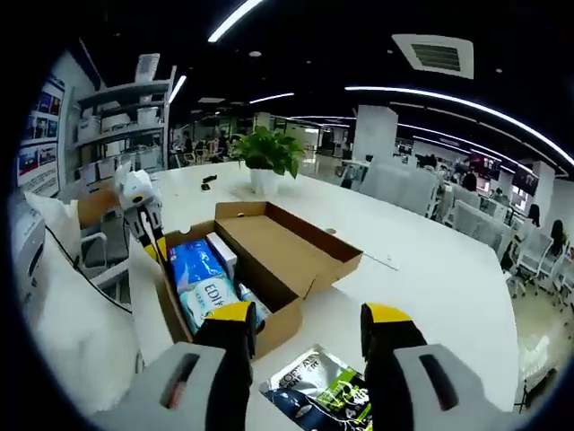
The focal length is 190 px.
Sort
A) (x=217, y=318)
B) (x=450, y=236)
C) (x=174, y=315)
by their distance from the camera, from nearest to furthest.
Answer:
(x=217, y=318) < (x=174, y=315) < (x=450, y=236)

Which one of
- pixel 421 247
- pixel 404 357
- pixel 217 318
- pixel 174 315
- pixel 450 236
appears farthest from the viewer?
pixel 450 236

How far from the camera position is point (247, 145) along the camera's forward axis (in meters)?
0.81

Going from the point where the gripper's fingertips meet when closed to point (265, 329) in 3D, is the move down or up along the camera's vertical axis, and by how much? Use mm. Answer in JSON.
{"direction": "down", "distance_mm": 82}

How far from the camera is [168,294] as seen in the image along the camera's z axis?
296mm

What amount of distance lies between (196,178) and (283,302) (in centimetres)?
124.8

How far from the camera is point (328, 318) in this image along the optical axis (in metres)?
0.31

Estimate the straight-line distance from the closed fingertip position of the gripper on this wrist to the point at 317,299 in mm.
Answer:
252

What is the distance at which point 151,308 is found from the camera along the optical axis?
250 mm

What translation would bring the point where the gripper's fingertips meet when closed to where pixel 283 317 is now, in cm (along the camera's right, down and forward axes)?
(-3.4, 7.4, 9.8)

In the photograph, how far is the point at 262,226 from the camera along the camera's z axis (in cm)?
44.9

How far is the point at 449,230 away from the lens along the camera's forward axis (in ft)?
2.52

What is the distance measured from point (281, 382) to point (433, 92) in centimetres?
422.3

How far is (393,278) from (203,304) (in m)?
0.42

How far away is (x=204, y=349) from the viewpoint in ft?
0.19

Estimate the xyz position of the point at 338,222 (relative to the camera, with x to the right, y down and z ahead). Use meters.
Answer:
(0.146, 0.010, 0.720)

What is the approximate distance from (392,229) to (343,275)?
19.60 inches

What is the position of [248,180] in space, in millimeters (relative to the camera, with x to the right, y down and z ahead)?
(-349, -267, 1224)

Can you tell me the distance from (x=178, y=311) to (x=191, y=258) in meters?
0.13

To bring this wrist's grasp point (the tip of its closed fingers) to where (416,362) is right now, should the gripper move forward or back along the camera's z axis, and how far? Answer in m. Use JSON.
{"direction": "back", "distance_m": 0.083}

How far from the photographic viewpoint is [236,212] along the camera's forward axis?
0.46 meters

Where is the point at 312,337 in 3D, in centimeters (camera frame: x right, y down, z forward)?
(2.0, 19.5, 27.1)

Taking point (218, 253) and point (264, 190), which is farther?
point (264, 190)

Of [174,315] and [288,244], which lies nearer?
[174,315]

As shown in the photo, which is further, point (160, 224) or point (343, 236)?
point (343, 236)

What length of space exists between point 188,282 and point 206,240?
147 mm

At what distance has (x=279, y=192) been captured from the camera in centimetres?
100.8
